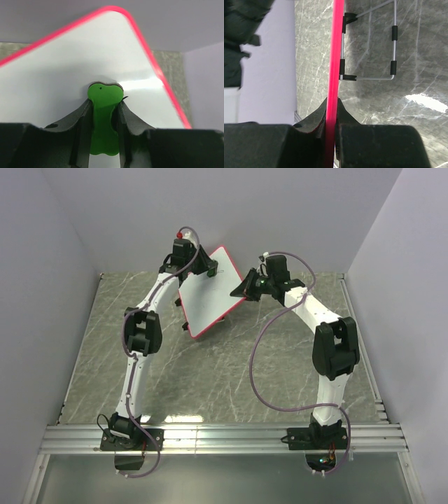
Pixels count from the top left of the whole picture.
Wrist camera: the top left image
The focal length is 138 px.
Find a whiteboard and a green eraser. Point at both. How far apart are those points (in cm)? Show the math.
Whiteboard: at (70, 66), depth ≈ 14.2 cm
Green eraser: at (104, 105), depth ≈ 13.1 cm
Offset across the image ≈ 5.3 cm
Depth offset = 14.2 − 13.1 = 1.1 cm
Total distance = √(offset across the image² + depth offset²) = √(5.3² + 1.1²) = 5.4 cm
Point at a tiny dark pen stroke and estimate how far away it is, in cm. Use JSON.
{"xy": [125, 97], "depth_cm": 14.1}
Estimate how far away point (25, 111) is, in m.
0.139
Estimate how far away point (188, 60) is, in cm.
65.5
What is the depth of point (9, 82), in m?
0.138
